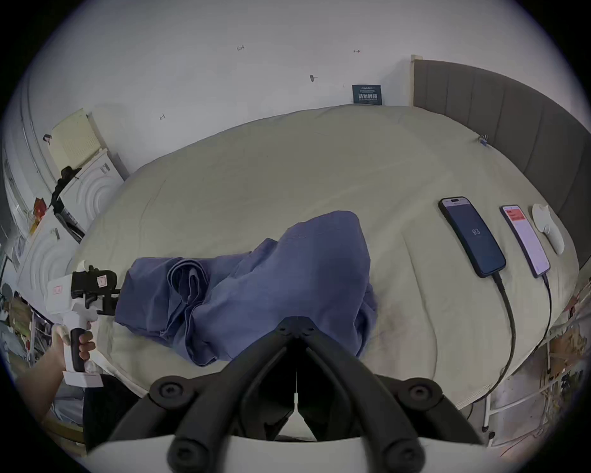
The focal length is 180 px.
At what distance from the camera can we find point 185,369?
157mm

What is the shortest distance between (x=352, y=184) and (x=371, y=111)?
0.623 meters

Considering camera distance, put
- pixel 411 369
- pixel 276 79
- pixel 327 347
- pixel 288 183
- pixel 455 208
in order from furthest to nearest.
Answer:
1. pixel 276 79
2. pixel 288 183
3. pixel 455 208
4. pixel 411 369
5. pixel 327 347

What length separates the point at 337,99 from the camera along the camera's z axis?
0.833m

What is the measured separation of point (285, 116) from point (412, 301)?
945 mm

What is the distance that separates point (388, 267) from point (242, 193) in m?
0.296

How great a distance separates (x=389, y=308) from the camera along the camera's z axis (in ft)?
0.553

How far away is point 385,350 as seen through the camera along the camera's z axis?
14.2 cm

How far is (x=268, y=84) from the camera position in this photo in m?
0.767

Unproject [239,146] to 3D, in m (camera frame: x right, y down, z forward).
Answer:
(-0.201, -0.323, 0.579)

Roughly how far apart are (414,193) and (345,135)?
0.302 m

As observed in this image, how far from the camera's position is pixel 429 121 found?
47.4 cm

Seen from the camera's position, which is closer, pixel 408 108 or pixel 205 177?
pixel 205 177

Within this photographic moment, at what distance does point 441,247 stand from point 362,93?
1052mm

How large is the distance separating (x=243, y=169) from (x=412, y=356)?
0.486 m

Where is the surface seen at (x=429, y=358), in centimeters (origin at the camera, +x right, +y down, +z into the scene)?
(13.7, 12.5, 12.2)

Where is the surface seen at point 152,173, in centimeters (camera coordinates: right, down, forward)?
(-75.7, -33.4, 72.7)

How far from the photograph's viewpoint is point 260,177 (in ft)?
1.247

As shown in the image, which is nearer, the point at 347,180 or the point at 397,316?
the point at 397,316

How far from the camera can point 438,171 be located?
28.5 centimetres

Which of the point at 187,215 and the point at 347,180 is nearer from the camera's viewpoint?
the point at 347,180

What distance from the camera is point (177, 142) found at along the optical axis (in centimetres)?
97.7

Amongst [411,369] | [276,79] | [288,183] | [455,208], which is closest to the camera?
[411,369]
